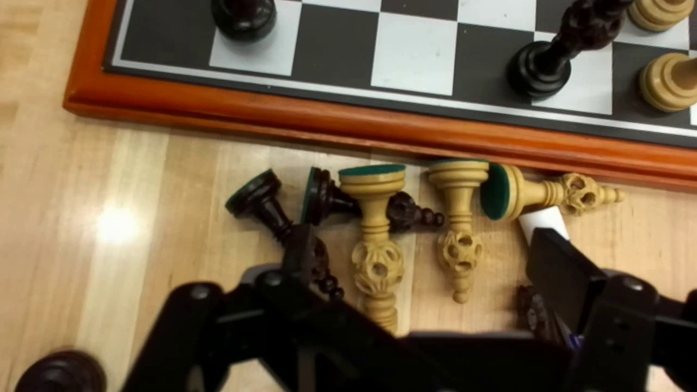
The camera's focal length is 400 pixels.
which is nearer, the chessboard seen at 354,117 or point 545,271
Point 545,271 is closer.
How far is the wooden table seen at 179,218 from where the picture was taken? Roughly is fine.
20cm, roughly.
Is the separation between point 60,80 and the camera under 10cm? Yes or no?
No
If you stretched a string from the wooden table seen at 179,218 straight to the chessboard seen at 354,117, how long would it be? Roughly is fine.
It comes to 10cm.
